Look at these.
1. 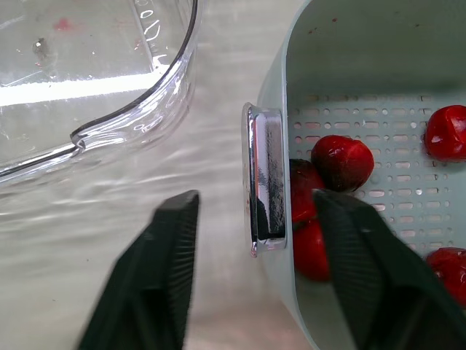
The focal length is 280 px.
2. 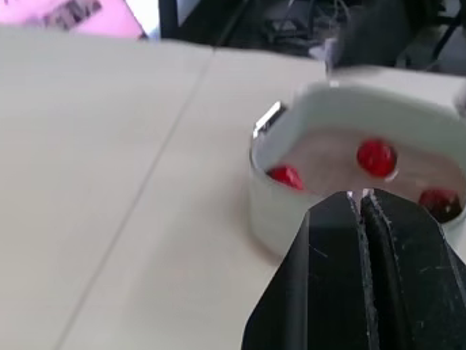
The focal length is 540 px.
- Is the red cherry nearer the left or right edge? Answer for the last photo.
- right
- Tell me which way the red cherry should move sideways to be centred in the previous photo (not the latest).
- left
